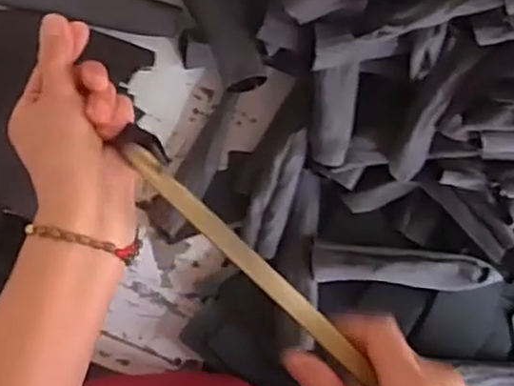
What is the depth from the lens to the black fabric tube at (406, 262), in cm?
58.3
